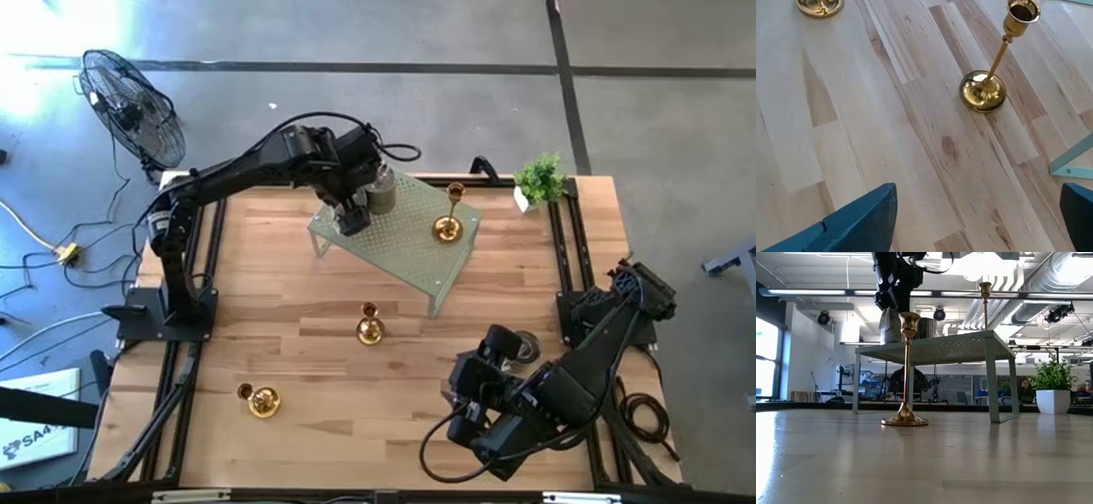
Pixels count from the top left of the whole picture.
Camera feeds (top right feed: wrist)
If the gripper were to line up with the mid-table gold holder seen at (988, 82), would it shift left or right? Tell me briefly. Right, that's it.
